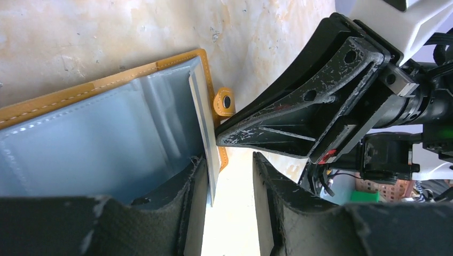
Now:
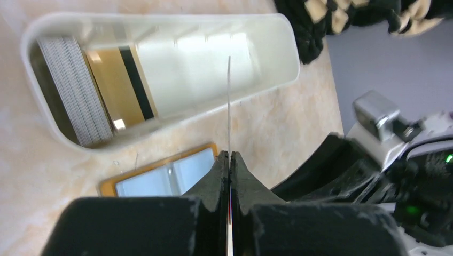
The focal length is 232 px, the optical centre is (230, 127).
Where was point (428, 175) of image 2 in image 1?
moved
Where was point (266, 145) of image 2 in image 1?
[270, 55]
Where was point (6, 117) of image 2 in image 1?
out of view
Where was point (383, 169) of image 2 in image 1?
moved
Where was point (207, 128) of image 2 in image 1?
[179, 20]
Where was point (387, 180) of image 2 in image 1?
moved
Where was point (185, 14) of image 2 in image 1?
out of view
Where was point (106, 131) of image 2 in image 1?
out of view
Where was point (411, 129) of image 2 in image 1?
moved
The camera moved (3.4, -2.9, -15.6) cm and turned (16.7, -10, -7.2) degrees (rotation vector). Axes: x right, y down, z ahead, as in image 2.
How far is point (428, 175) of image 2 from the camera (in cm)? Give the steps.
Match in image 1: it moved, so can't triangulate
Depth: about 25.3 cm
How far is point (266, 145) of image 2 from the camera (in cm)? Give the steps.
Match in image 1: (270, 55)
Lens distortion: small
Without the rotation = (270, 55) rotated by (-16.7, 10, 7.2) degrees = (316, 131)
Disparity in x = 316 - 266 = 50 px
Pixels from centre = 316 - 230 = 86 px
Depth = (focal length * move right - pixels from centre * move ahead) / disparity = (232 * 3.4 - 86 * (-15.6)) / 50 = (788.8 - (-1341.6)) / 50 = 2130.4 / 50 = 42.6 cm
